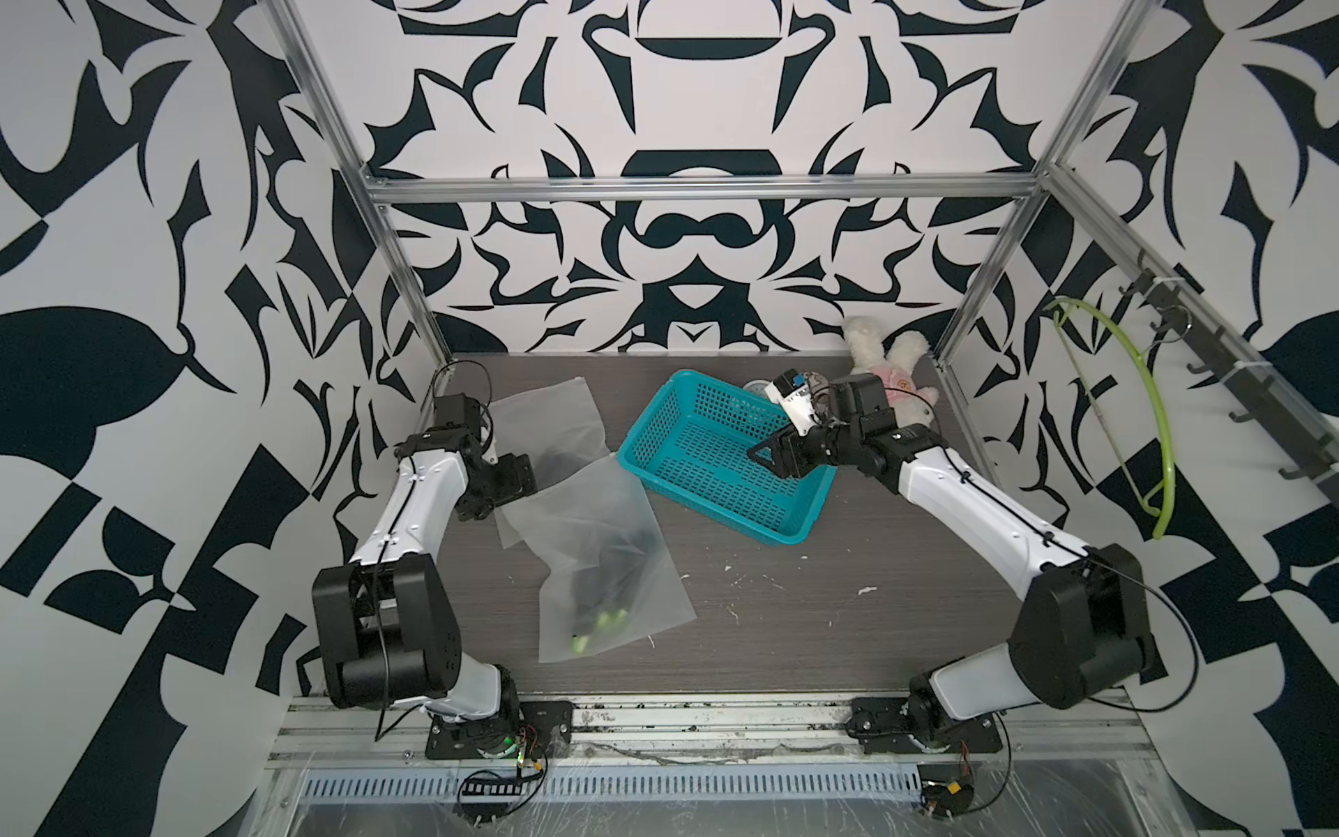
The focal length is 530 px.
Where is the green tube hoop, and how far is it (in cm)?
(1071, 303), 85.1 cm
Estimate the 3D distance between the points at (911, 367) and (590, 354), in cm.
71.6
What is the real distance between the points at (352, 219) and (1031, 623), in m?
1.139
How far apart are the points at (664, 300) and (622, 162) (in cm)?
30.4
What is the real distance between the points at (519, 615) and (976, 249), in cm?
109.4
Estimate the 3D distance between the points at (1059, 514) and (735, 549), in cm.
56.0
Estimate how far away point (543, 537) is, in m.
0.858
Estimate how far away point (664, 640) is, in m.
0.835
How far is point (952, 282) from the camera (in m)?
1.127
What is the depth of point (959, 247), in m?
1.056
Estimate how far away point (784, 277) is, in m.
1.112
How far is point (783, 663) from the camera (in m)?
0.815
